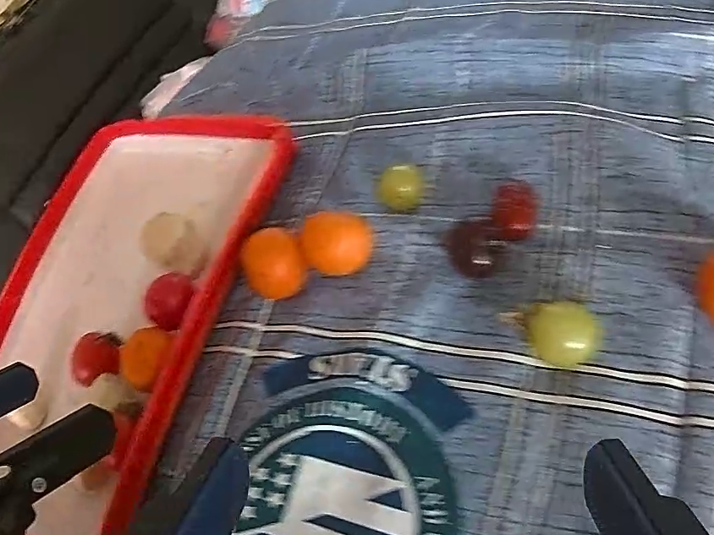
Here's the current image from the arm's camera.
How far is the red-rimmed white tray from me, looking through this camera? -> 0.324 m
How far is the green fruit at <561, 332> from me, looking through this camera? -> 0.191 m
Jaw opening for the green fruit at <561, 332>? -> 0.029 m
